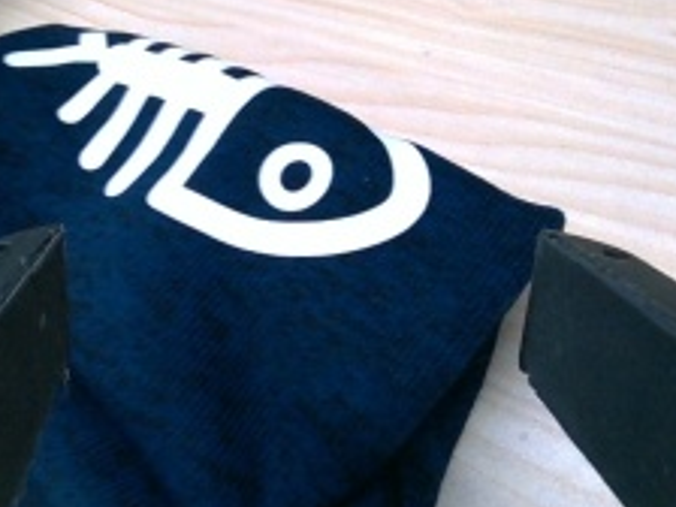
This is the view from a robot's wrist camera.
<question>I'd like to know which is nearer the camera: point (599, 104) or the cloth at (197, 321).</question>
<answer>the cloth at (197, 321)</answer>
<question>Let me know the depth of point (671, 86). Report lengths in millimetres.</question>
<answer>~247 mm</answer>
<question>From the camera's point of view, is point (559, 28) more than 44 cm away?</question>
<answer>no</answer>
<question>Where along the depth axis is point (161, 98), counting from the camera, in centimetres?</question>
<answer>~20.1 cm</answer>
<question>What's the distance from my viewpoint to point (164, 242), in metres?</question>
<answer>~0.169 m</answer>
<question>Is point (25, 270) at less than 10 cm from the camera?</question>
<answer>yes</answer>
